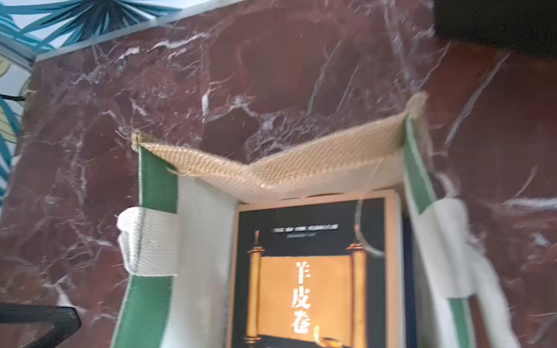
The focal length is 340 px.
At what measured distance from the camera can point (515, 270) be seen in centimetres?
31.5

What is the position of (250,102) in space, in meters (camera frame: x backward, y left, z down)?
(-0.506, 0.039, -0.096)

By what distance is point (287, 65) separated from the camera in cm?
49.6

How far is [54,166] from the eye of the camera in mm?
653

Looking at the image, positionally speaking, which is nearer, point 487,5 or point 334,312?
point 334,312

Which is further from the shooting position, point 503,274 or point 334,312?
point 503,274

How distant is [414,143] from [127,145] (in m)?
0.534

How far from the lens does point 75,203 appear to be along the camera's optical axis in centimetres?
60.0

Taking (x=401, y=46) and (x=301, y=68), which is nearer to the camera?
(x=401, y=46)

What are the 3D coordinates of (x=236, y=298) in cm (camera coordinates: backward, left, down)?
(-27.8, 3.5, 9.8)

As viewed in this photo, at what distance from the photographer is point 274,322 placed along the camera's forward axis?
25.6cm

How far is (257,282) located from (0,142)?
772 millimetres

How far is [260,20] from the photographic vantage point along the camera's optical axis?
0.541 meters

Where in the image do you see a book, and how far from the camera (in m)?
(311, 312), 0.243 m

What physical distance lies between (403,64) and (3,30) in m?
0.806

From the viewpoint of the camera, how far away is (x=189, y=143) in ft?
1.741

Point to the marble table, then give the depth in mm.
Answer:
[291,57], 497 mm

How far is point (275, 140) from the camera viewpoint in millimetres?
469

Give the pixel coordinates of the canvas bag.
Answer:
(274, 166)

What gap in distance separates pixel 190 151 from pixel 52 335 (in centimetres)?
15.0
